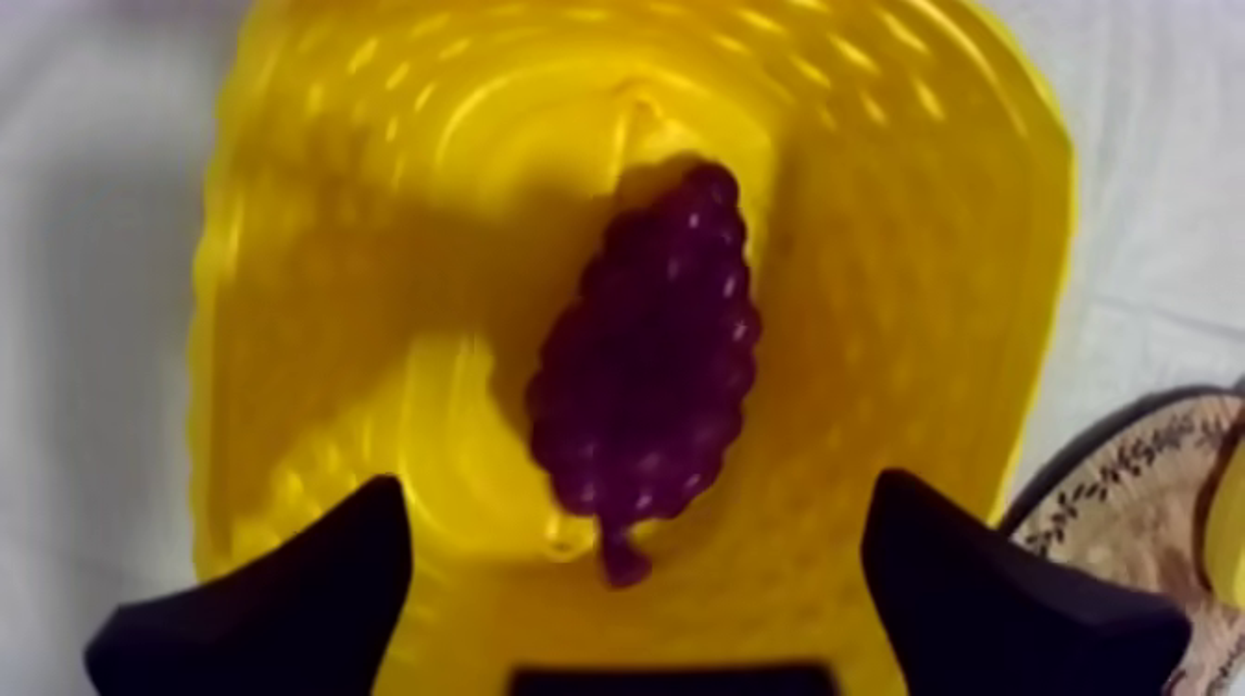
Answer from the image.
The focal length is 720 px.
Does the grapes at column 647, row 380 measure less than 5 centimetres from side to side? no
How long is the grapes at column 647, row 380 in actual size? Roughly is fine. about 12 centimetres
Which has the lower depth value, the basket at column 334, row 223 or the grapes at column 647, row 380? the basket
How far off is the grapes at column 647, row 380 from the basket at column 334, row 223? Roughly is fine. about 11 centimetres
